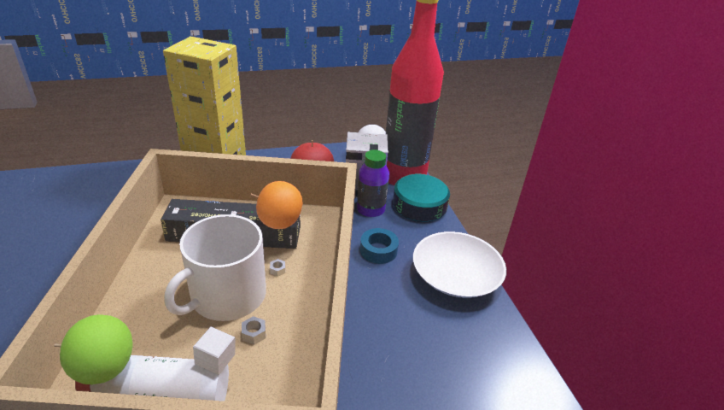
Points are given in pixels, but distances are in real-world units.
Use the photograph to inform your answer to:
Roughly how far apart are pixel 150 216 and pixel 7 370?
311 millimetres

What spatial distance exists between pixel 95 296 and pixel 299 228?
0.866ft

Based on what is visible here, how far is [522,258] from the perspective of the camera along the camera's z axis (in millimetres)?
1177

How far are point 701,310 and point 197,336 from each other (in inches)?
27.13

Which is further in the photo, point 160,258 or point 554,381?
point 160,258

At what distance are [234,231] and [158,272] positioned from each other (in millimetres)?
118

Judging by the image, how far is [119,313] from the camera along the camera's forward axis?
0.591 meters

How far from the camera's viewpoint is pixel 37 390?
0.431 metres

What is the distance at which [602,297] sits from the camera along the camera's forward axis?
3.056 ft

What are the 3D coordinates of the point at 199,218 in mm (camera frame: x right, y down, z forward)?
(-215, 17, 675)

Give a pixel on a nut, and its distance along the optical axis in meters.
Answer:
(253, 325), 0.581 meters

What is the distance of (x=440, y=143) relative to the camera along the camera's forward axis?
285.2 cm

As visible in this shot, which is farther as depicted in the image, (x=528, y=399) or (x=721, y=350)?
(x=721, y=350)

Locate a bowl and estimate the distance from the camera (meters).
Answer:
(459, 264), 0.690 meters

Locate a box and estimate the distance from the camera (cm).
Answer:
(206, 96), 72.6 cm

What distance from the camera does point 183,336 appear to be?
57.1 centimetres

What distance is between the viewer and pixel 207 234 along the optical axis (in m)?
0.613

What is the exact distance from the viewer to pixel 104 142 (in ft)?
8.689

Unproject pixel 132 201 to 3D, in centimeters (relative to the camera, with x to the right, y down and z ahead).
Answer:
(-30.0, -0.5, 66.8)
